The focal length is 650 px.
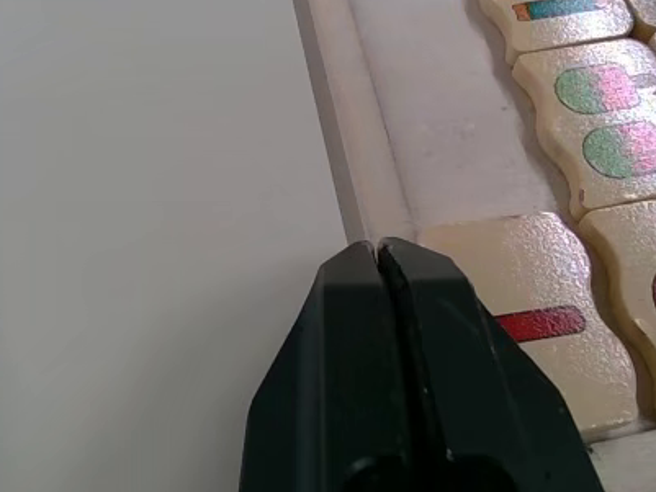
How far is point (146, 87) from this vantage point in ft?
0.42

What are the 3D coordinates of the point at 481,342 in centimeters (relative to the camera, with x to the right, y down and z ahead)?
(1.7, 1.1, 7.3)

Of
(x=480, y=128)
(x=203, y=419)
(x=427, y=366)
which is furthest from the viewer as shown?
(x=480, y=128)

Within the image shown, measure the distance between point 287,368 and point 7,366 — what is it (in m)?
0.06

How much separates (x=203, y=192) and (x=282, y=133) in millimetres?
19

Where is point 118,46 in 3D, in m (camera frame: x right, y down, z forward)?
(-0.044, -0.042, 0.132)

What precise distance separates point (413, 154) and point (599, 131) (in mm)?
35

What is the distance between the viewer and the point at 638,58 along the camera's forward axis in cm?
12.5

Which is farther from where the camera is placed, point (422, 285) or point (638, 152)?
point (638, 152)

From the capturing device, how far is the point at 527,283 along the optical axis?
0.352ft

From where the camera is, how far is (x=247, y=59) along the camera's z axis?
0.425 ft

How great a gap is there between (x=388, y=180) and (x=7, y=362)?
7.1 centimetres

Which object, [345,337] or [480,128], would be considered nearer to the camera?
[345,337]

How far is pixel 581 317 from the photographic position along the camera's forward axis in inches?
4.12

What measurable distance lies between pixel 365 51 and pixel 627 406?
80mm

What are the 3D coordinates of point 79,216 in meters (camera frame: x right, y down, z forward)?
(-0.045, -0.005, 0.115)

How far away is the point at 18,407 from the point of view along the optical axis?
0.332 ft

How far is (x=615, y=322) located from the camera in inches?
4.20

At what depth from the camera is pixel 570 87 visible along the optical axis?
0.404 ft

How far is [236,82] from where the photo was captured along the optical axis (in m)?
0.13

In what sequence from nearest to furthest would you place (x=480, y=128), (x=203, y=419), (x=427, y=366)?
(x=427, y=366) → (x=203, y=419) → (x=480, y=128)

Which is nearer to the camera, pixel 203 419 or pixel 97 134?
pixel 203 419
